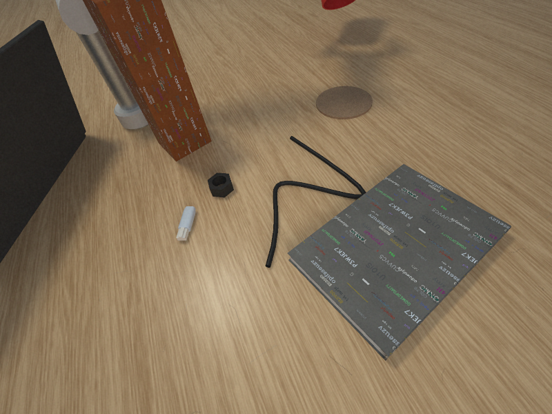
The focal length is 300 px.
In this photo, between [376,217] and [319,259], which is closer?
[319,259]

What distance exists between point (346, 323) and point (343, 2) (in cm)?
67.0

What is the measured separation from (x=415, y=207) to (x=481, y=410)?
203 millimetres

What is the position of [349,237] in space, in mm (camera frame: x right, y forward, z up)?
(85, 349, -35)

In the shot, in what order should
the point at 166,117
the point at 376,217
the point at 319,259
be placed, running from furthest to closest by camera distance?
the point at 166,117, the point at 376,217, the point at 319,259

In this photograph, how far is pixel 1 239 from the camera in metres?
0.40

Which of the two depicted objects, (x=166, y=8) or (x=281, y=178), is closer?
(x=281, y=178)

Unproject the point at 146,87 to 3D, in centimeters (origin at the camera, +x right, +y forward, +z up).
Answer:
(-17.2, 40.0, 15.9)

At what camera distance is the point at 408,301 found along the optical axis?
295mm

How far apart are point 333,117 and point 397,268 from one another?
0.30 meters

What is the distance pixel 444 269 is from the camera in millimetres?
311

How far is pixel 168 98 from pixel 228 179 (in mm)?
142

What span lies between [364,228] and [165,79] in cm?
32.7

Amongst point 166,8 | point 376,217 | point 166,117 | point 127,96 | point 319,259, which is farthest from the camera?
point 166,8

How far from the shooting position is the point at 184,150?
0.49 meters

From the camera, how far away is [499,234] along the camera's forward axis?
1.078 feet

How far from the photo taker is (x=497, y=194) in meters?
0.38

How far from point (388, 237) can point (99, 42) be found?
505 mm

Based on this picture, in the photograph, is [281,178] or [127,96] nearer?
[281,178]

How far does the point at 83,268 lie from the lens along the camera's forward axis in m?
0.39

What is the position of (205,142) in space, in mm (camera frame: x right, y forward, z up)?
(-120, 511, 109)

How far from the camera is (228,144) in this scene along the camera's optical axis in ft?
1.67

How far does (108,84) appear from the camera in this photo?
1.684 ft
